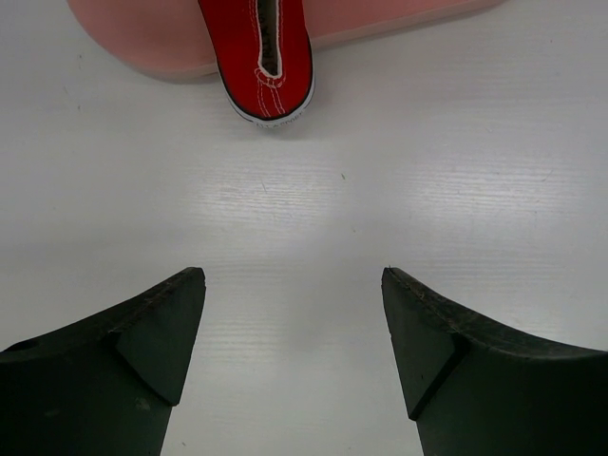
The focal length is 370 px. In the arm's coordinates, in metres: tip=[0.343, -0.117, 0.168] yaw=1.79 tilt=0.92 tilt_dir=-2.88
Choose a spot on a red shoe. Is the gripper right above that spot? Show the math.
Red shoe: pixel (258, 35)
Going straight down, the gripper lands at: (310, 257)
Error right in the picture ≈ -0.024 m
Error up in the picture ≈ 0.135 m
Picture right, in the arm's axes = (cos(yaw), sin(yaw)) = (cos(1.79), sin(1.79)) = (-0.217, 0.976)
Picture up, in the arm's axes = (-sin(yaw), cos(yaw)) = (-0.976, -0.217)
Move = error right * picture right + error up * picture up = -0.024 * (-0.217, 0.976) + 0.135 * (-0.976, -0.217) = (-0.127, -0.053) m
Goal = tip + move = (0.343, -0.117) + (-0.127, -0.053) = (0.216, -0.170) m
Length of the move = sqrt((-0.127)^2 + (-0.053)^2) = 0.138 m
Lined up (within 0.02 m)? 0.138 >= 0.02, so no
